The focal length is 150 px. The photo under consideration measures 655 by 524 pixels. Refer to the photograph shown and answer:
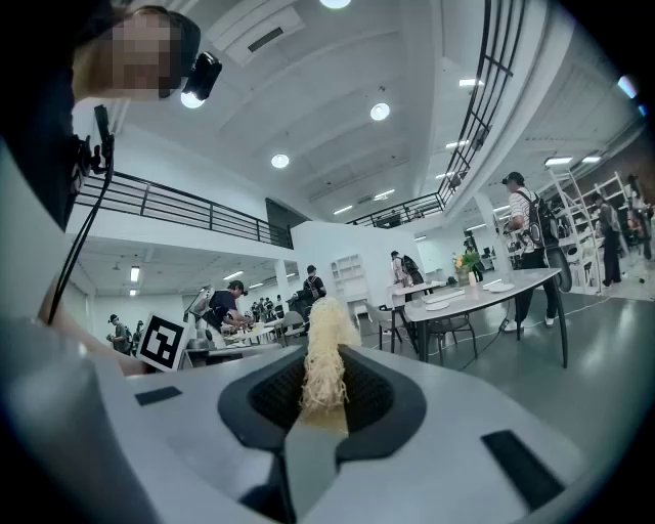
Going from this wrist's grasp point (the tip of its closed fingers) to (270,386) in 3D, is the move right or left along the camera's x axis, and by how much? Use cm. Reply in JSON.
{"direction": "left", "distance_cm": 1.9}

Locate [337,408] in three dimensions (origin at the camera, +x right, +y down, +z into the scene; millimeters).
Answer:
(7, 86, 74)

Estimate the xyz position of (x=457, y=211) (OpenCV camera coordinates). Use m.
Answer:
(4.126, -1.768, 3.836)

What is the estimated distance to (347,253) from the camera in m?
4.636

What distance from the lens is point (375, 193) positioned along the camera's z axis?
20.402 ft

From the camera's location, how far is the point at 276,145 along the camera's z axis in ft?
12.486

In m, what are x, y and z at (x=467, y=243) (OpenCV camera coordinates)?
(5.072, -0.886, 4.411)

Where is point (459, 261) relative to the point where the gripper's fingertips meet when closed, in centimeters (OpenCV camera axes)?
(110.0, -10.4, 94.1)

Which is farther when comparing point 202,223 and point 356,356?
point 202,223

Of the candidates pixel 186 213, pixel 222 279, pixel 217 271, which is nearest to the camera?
pixel 186 213

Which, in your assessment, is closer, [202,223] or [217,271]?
[202,223]

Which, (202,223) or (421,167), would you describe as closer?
(202,223)

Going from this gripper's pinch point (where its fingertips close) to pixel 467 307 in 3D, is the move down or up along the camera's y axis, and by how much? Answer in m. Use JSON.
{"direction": "down", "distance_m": 0.163}

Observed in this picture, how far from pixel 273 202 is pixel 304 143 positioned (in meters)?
2.329

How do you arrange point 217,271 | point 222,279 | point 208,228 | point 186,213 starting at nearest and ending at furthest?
point 186,213, point 208,228, point 217,271, point 222,279

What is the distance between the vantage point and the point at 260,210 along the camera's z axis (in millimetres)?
4726

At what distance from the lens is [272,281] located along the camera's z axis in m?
5.104

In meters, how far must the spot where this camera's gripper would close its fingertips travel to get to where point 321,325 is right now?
0.011

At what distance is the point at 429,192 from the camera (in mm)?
5279

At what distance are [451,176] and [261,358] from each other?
19.324 ft

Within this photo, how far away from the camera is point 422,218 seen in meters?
5.134

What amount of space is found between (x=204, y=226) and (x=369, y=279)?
4426 mm

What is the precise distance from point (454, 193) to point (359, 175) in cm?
383.6

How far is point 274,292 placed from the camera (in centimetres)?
501.2

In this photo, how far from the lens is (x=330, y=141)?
4.112 meters

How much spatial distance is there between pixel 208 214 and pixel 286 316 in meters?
2.970

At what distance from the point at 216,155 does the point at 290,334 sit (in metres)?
5.159
